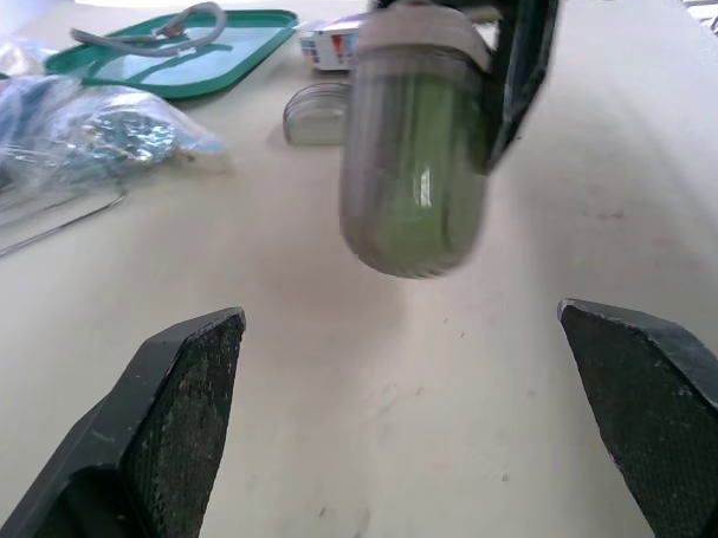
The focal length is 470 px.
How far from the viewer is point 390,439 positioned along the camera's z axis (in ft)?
0.545

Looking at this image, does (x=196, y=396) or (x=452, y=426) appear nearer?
(x=196, y=396)

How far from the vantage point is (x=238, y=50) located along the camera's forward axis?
1.543 ft

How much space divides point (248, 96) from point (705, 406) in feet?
1.384

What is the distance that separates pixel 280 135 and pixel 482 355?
241mm

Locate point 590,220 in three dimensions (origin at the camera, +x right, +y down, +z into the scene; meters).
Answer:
(0.125, -0.026, 0.248)

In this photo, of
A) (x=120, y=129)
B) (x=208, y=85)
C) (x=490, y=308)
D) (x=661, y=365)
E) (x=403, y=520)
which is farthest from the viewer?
(x=208, y=85)

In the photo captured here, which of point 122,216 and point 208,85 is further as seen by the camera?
point 208,85

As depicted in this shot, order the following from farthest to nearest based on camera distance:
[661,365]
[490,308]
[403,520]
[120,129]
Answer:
[120,129] > [490,308] > [403,520] > [661,365]

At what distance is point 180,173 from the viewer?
12.80 inches

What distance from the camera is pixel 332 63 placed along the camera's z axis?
0.406 m

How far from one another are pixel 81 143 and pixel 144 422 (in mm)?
279

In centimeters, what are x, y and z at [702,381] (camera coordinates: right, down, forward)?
(4.7, 1.5, 6.3)

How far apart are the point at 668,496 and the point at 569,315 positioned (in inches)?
1.60

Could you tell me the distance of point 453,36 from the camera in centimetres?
12.9

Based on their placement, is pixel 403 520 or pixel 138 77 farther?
pixel 138 77

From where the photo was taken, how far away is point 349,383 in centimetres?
18.5

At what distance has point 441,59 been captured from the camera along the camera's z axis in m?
0.129

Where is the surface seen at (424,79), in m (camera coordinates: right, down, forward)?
(0.018, -0.053, 0.130)

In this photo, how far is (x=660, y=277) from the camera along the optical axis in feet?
0.700

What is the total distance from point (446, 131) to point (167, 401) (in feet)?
0.342

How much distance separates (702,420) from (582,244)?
0.189 metres

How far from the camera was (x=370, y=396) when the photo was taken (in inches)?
7.09
